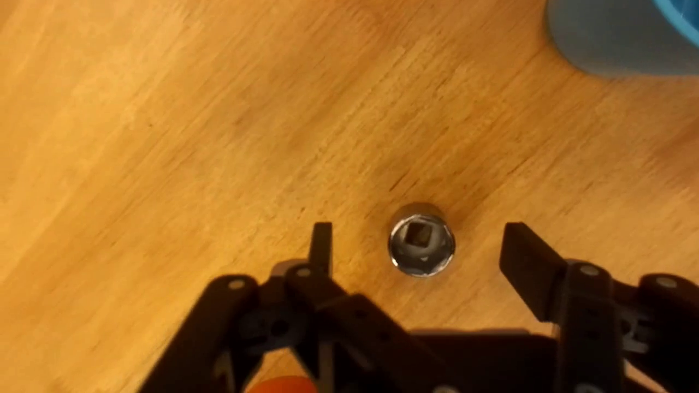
### camera to the spot at [43, 106] distance pls
Report lengths in cm.
20.7 cm

### What's the depth to the spot at [426, 338]? Report lengths in cm.
9.3 cm

### At what distance from the camera does the spot at [242, 56] appear? Report lengths in cm.
18.9 cm

### depth from camera for the spot at [194, 182]
Report lengths in cm.
20.3 cm

